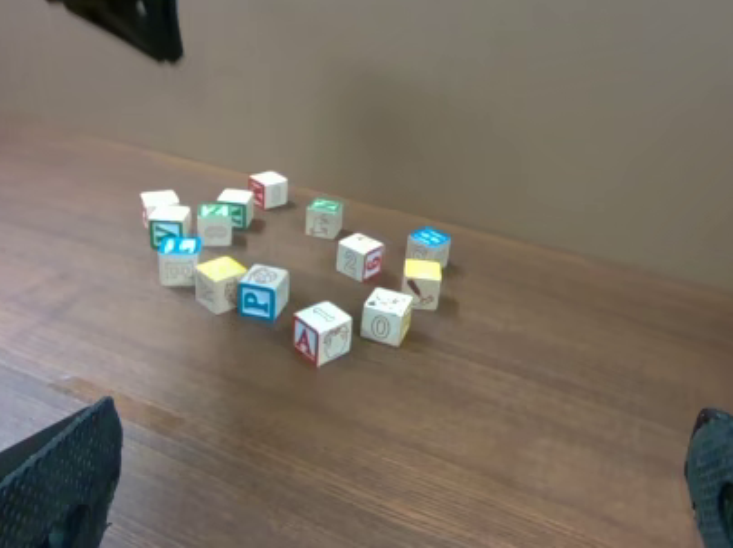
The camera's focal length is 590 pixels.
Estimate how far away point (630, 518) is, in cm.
31.6
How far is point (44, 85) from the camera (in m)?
0.79
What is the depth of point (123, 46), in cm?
72.1
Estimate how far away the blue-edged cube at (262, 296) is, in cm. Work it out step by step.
Real size ≈ 4.1 cm
Opposite edges: (259, 319), (268, 265)
Size in the image = sqrt((268 - 259)^2 + (319 - 265)^2) = 55 px
Distance = focal length * real size / size in the image = 590 * 4.1 / 55 = 44.0 cm
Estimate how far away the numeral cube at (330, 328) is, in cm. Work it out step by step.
Real size ≈ 4.3 cm
Opposite edges: (296, 345), (352, 319)
Size in the image = sqrt((352 - 296)^2 + (345 - 319)^2) = 62 px
Distance = focal length * real size / size in the image = 590 * 4.3 / 62 = 40.9 cm
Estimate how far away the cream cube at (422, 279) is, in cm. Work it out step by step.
Real size ≈ 3.9 cm
Opposite edges: (419, 308), (424, 262)
Size in the image = sqrt((424 - 419)^2 + (308 - 262)^2) = 46 px
Distance = focal length * real size / size in the image = 590 * 3.9 / 46 = 50.0 cm
